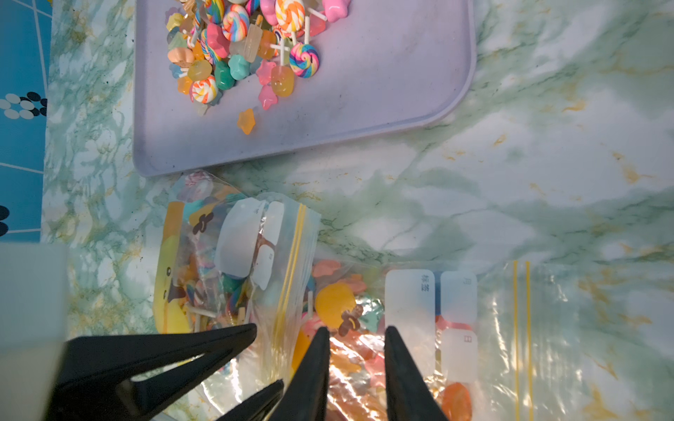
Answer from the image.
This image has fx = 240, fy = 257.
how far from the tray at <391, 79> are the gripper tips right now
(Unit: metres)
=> Roughly 0.159 m
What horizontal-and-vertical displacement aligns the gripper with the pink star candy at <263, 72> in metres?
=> 0.081 m left; 0.094 m up
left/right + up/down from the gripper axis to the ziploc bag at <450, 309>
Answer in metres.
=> 0.056 m right; 0.021 m down
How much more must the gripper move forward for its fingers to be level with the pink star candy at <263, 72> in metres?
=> Roughly 0.180 m
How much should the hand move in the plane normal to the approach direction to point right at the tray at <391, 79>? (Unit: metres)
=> 0.029 m right; 0.088 m up
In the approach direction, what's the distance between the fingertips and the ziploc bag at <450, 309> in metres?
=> Roughly 0.033 m
